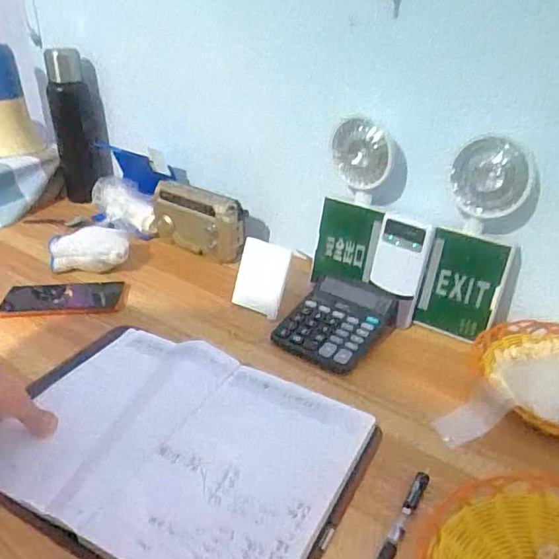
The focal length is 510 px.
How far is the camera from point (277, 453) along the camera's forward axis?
1.626 ft

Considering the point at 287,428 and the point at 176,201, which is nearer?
the point at 287,428

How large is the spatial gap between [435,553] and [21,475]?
1.215ft

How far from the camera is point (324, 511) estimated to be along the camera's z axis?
0.443 metres

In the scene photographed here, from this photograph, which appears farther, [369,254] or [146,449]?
[369,254]

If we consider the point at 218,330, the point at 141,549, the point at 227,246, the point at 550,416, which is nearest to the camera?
the point at 141,549

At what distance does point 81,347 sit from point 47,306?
11.3 centimetres

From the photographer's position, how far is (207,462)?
0.482m

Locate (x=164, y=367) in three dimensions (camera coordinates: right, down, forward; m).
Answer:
(-0.135, 0.103, 0.607)

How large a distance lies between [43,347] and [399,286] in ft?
1.535

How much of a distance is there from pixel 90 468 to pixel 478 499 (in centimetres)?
34.7

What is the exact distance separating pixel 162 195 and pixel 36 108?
0.668 metres

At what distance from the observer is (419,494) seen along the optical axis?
0.467m

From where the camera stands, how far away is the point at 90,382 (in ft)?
1.932

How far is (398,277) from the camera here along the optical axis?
0.691m

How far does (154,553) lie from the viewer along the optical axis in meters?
0.407

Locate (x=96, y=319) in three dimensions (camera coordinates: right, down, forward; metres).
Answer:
(-0.251, 0.055, 0.708)

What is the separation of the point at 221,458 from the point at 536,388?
1.085ft

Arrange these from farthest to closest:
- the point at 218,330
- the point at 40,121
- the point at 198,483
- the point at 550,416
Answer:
the point at 40,121, the point at 218,330, the point at 550,416, the point at 198,483

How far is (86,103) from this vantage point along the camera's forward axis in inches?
39.65

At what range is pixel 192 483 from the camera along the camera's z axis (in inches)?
18.23

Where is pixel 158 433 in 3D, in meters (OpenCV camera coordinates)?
(-0.120, 0.153, 0.513)

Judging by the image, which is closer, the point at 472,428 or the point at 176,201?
the point at 472,428
